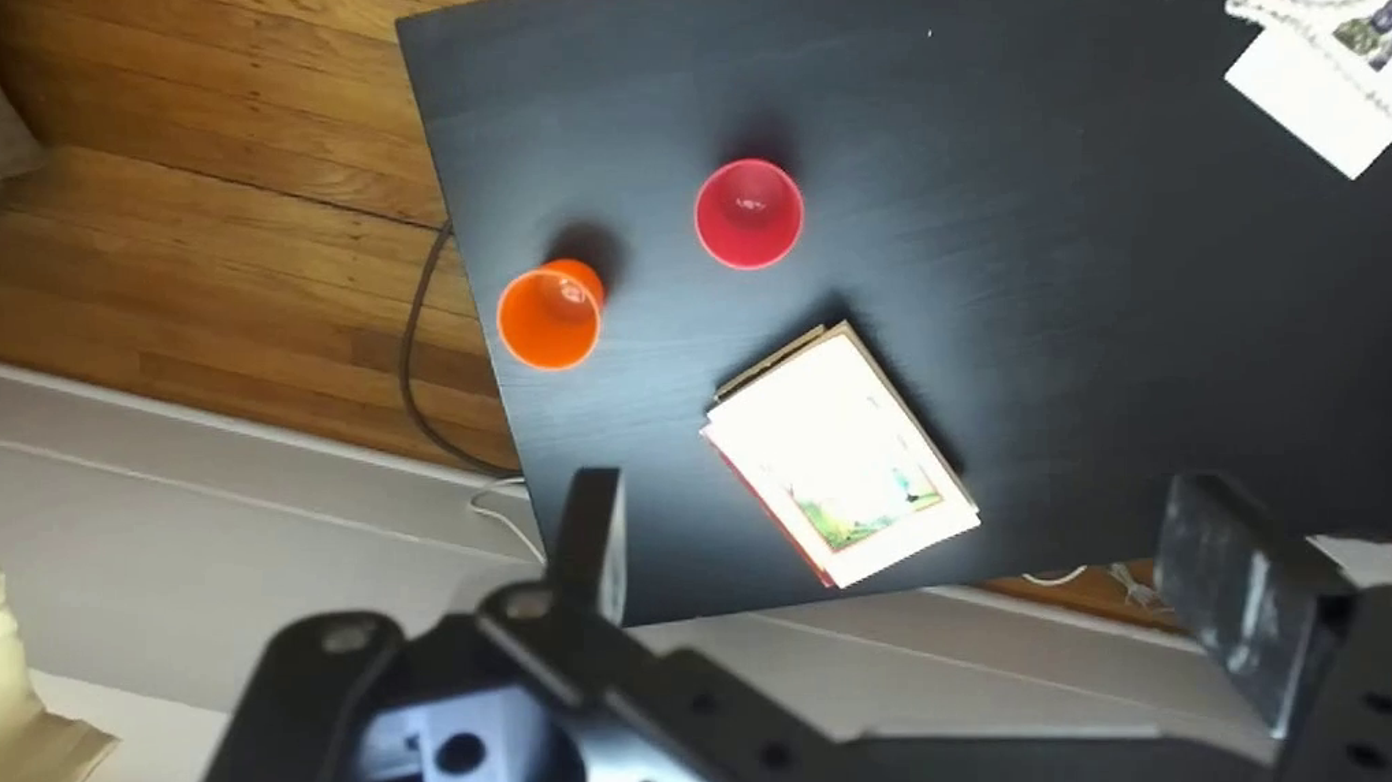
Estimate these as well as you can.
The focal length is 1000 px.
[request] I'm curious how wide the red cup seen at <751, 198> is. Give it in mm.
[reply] Around 82 millimeters.
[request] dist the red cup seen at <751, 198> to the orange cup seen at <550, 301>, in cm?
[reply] Around 18.3 centimeters.
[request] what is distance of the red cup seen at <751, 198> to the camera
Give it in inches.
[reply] Around 30.8 inches.
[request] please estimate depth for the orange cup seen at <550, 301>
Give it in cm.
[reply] Around 81.8 centimeters.
